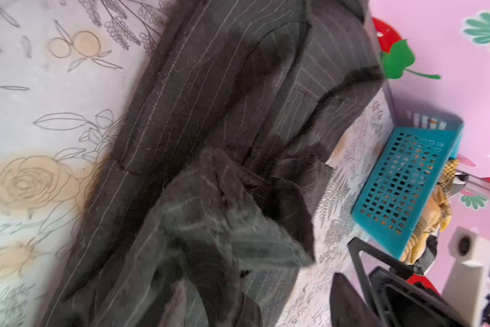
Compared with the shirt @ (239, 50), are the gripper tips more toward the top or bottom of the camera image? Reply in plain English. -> The gripper tips are nearer the bottom of the camera image than the shirt @ (239, 50).
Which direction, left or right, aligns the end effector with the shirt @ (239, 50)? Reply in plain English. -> Compared with the jaws, the shirt @ (239, 50) is off to the left.
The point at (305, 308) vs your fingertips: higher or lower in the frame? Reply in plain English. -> In the frame, the point at (305, 308) appears lower than the fingertips.
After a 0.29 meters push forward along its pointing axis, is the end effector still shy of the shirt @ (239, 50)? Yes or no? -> No.
